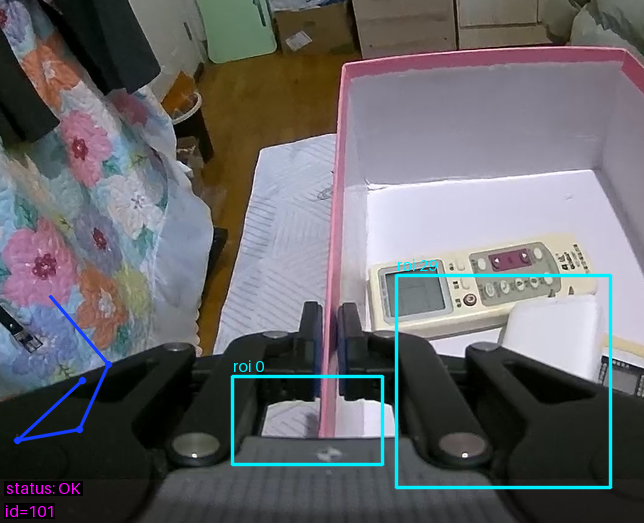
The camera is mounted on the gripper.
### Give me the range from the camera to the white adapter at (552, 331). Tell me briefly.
208 mm.

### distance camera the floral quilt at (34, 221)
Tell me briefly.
Looks like 626 mm.

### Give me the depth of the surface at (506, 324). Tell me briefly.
It's 249 mm away.

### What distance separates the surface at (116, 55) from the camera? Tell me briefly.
I'd estimate 665 mm.

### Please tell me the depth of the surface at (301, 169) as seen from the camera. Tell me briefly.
Approximately 379 mm.

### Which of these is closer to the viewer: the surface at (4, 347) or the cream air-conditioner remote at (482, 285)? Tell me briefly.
That would be the cream air-conditioner remote at (482, 285).

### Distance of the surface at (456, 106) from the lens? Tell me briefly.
It's roughly 288 mm from the lens.

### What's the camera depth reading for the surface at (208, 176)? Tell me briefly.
I'd say 1625 mm.

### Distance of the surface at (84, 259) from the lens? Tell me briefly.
Its depth is about 787 mm.

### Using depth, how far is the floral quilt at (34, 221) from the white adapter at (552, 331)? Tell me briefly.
The distance is about 720 mm.

